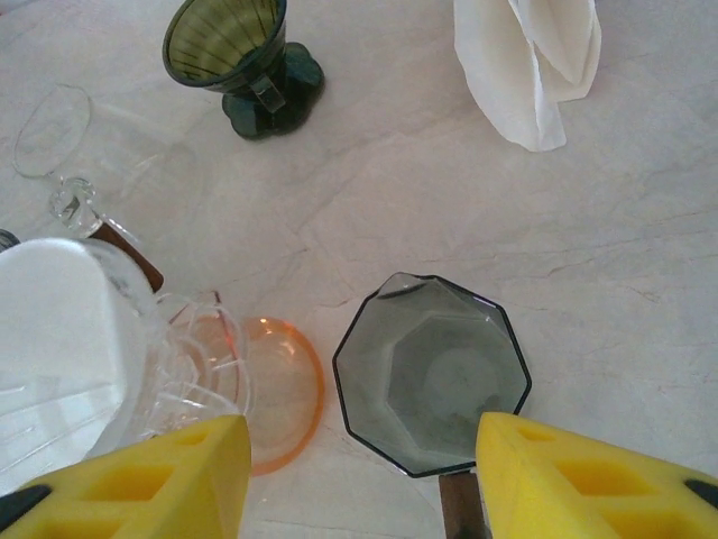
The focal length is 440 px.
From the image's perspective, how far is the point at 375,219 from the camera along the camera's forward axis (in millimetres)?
324

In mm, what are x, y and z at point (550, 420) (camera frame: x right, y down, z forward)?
(111, 85, 248)

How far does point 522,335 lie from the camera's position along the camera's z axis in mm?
266

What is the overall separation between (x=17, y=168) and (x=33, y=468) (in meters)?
0.479

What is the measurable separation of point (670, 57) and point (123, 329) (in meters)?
0.355

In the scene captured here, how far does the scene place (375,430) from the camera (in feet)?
0.613

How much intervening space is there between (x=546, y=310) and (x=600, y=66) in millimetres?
176

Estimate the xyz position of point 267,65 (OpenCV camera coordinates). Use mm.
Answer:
(-62, -147, 315)

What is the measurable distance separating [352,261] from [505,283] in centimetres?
10.6

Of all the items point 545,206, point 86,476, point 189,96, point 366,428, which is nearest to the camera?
point 86,476

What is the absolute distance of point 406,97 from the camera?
34.8cm

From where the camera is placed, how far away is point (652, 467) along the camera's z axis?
0.066m

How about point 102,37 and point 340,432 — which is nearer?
point 340,432

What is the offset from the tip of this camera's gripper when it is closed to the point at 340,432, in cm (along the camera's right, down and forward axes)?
(-1.0, 7.0, 19.3)

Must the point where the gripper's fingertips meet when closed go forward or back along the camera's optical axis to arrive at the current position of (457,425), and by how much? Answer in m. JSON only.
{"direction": "forward", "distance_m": 0.088}

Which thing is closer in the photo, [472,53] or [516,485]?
[516,485]

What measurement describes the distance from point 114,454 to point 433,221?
0.262 m

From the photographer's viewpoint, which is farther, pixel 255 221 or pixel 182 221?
pixel 182 221

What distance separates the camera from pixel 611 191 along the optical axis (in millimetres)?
274

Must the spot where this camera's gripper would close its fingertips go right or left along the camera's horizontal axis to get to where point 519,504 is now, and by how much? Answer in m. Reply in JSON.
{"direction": "right", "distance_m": 0.025}

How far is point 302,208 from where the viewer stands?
1.146ft

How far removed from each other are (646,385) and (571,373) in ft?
0.122

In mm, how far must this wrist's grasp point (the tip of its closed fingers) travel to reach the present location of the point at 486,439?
25

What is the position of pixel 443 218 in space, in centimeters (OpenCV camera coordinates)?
(6.2, -3.7, 30.6)

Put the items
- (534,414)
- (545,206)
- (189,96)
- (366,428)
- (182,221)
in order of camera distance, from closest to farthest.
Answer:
(366,428) → (534,414) → (545,206) → (182,221) → (189,96)

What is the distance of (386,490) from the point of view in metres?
0.266

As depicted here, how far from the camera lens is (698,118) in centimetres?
26.9
